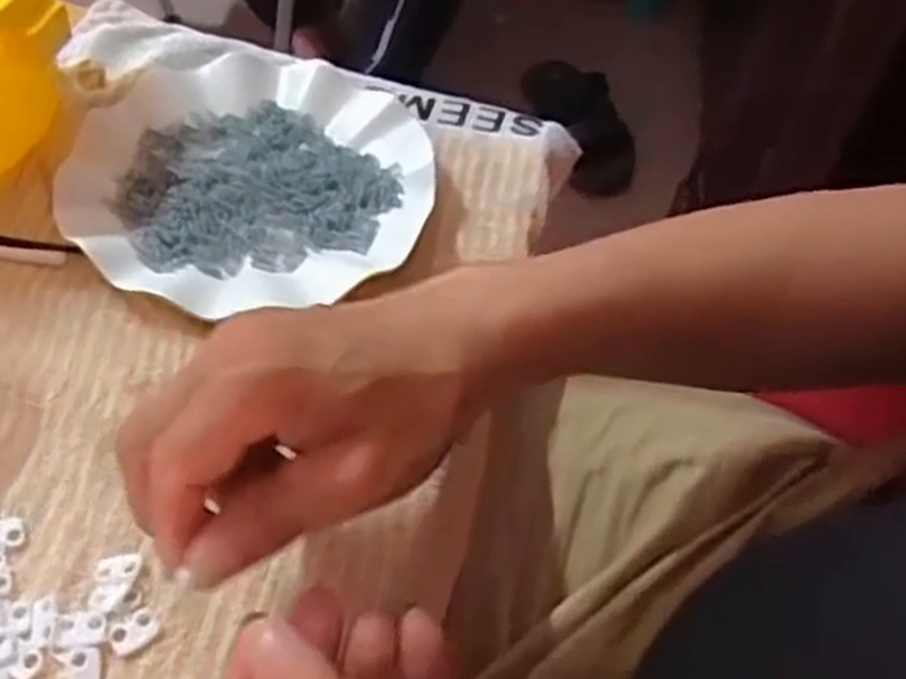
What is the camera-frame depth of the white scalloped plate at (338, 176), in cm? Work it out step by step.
Edge pixels: (53, 185), (434, 185)
Actual size across the line of sight ≈ 19.7 cm
Apparent size = 434 − 53 = 381 px
Focal length ≈ 960 px
Distance from the camera = focal length × actual size / apparent size = 960 × 19.7 / 381 = 49.6 cm
